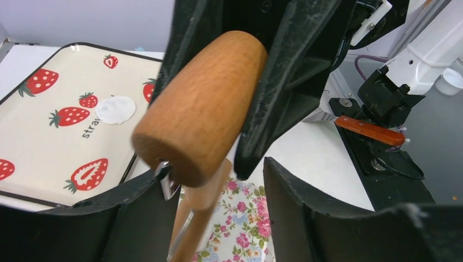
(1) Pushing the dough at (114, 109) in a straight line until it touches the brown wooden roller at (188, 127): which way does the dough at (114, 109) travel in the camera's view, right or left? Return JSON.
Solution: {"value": "right"}
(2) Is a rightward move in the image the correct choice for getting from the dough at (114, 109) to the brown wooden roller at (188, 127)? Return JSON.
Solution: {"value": "yes"}
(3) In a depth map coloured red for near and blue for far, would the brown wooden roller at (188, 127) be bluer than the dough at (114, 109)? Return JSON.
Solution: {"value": "no"}
